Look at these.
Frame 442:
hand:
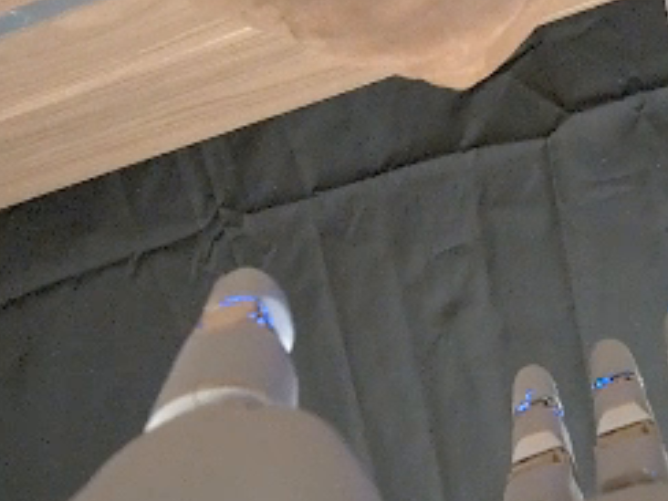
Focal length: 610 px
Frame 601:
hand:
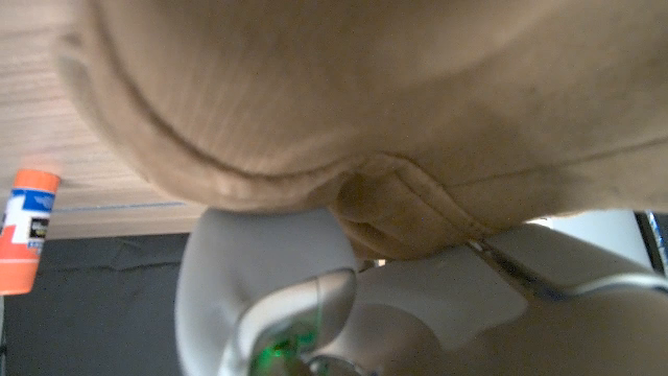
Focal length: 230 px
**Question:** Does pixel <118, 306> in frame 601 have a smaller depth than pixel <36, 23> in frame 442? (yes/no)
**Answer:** no

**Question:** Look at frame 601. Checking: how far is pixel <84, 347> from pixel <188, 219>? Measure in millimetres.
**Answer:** 668

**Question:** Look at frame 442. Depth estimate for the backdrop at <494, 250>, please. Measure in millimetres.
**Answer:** 690

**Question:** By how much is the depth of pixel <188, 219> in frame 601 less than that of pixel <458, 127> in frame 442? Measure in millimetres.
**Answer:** 306

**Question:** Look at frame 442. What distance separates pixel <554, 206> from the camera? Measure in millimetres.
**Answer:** 662

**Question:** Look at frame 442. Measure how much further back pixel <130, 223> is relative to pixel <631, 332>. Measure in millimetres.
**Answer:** 193

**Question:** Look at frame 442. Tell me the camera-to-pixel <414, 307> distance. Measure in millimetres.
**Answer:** 729

